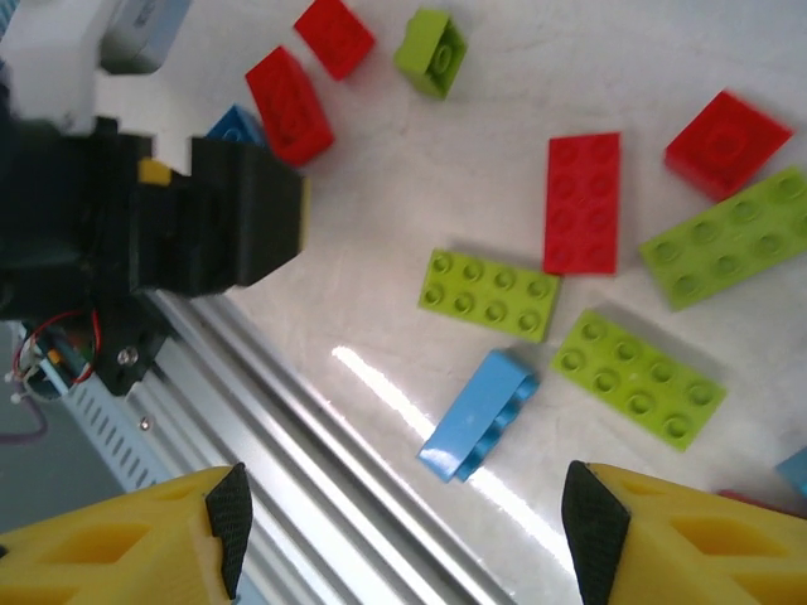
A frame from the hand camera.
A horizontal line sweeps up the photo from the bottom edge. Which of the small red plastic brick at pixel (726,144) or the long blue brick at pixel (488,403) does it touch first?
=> the long blue brick
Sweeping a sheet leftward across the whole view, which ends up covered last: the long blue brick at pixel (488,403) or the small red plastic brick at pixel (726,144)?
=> the long blue brick
